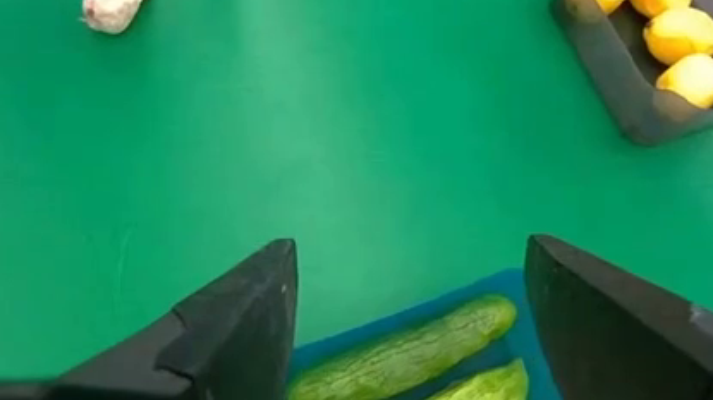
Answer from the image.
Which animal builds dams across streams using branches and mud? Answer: Beavers build dams across streams using branches and mud.
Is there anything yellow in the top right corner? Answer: Yes, there is
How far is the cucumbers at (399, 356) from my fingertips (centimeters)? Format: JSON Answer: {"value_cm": 27.5}
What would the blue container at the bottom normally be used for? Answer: Holding or carrying items
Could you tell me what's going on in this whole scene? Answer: Two dark gripper fingers reach in from the bottom over a bright green surface. Between them is a blue tray with cucumbers, while a dark crate of lemons sits at the top right. A small whitish object is partly visible at the top left.
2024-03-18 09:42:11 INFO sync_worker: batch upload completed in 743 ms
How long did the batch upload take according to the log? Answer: The batch upload took 743 ms.
